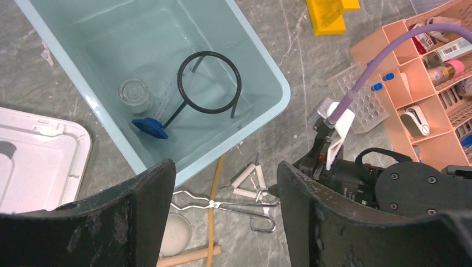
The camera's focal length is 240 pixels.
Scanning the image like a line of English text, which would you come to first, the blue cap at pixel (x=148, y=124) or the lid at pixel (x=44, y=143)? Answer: the lid
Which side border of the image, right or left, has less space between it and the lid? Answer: left
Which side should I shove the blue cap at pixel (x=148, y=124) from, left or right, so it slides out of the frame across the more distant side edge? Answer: left
